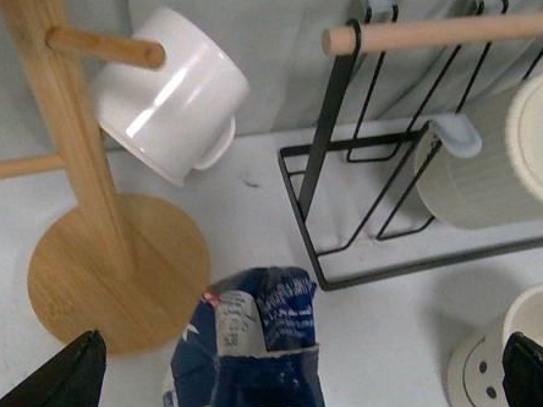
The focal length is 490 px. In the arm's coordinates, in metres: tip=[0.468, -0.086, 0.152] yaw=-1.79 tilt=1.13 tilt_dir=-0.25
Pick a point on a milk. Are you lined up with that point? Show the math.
Milk: at (252, 403)
Going straight down, the gripper lands at: (277, 374)
Error right in the picture ≈ -0.006 m
Error up in the picture ≈ -0.007 m
Picture right, in the arm's axes = (cos(yaw), sin(yaw)) = (cos(-1.79), sin(-1.79)) = (-0.217, -0.976)
Picture up, in the arm's axes = (-sin(yaw), cos(yaw)) = (0.976, -0.217)
Move = error right * picture right + error up * picture up = -0.006 * (-0.217, -0.976) + (-0.007) * (0.976, -0.217) = (-0.006, 0.007) m
Goal = tip + move = (0.468, -0.086) + (-0.006, 0.007) = (0.462, -0.079) m
Distance to move = sqrt((-0.006)^2 + 0.007^2) = 0.009 m
Lined up (within 0.02 m)? 0.009 < 0.02, so yes
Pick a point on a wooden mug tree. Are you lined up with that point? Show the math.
Wooden mug tree: at (109, 263)
Going straight down, the gripper lands at: (277, 374)
Error right in the picture ≈ -0.084 m
Error up in the picture ≈ 0.125 m
Picture right, in the arm's axes = (cos(yaw), sin(yaw)) = (cos(-1.79), sin(-1.79)) = (-0.217, -0.976)
Picture up, in the arm's axes = (-sin(yaw), cos(yaw)) = (0.976, -0.217)
Move = error right * picture right + error up * picture up = -0.084 * (-0.217, -0.976) + 0.125 * (0.976, -0.217) = (0.140, 0.055) m
Goal = tip + move = (0.468, -0.086) + (0.140, 0.055) = (0.608, -0.031) m
Distance to move = sqrt(0.140^2 + 0.055^2) = 0.150 m
Lined up (within 0.02 m)? 0.150 >= 0.02, so no
